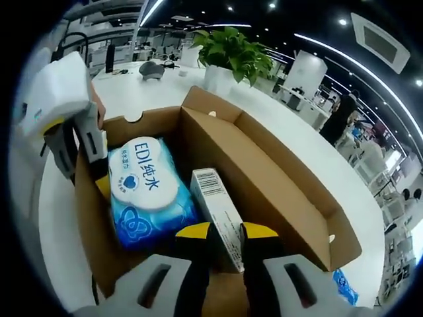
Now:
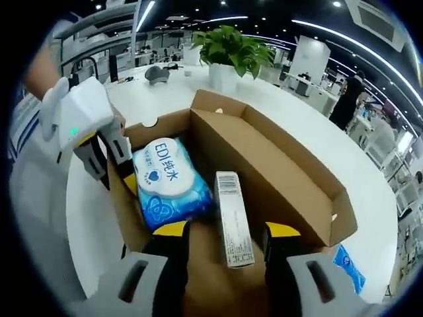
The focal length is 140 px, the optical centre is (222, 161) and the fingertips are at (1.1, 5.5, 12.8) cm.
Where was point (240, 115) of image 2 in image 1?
[234, 122]
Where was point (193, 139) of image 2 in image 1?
[180, 141]
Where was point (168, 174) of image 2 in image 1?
[147, 181]
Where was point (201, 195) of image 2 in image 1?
[186, 210]
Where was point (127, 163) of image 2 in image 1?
[100, 162]
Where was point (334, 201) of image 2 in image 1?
[329, 220]
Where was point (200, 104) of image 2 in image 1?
[192, 103]
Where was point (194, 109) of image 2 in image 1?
[185, 108]
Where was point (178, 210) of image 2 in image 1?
[157, 227]
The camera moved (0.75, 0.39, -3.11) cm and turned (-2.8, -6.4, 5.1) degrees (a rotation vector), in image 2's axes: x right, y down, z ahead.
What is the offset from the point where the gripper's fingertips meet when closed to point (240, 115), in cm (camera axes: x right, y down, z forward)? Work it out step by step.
Same point in image 1: (234, 122)
Lens distortion: small
Corrected for the turn = (234, 122) rotated by (2.8, 6.4, -5.1) degrees = (246, 112)
Parallax in x = 246 − 240 = 6 px, too small to triangulate
Depth by eye ≈ 33.1 cm
Right of the camera ≈ 4.4 cm
Down from the camera ≈ -11.3 cm
From the fingertips = (right, down, depth) − fingertips = (4.4, -11.3, 33.1) − (1.1, 5.5, 12.8) = (3.3, -16.8, 20.3) cm
Would closing now pinch that exact spot? no
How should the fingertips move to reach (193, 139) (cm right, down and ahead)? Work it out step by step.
Same point in image 1: (180, 141)
Lens distortion: small
Corrected for the turn = (180, 141) rotated by (2.8, 6.4, -5.1) degrees = (194, 138)
Parallax in x = 194 − 193 = 1 px, too small to triangulate
Depth by eye ≈ 24.8 cm
Right of the camera ≈ -5.3 cm
Down from the camera ≈ -4.1 cm
From the fingertips = (right, down, depth) − fingertips = (-5.3, -4.1, 24.8) − (1.1, 5.5, 12.8) = (-6.4, -9.6, 12.0) cm
Would closing now pinch that exact spot? no
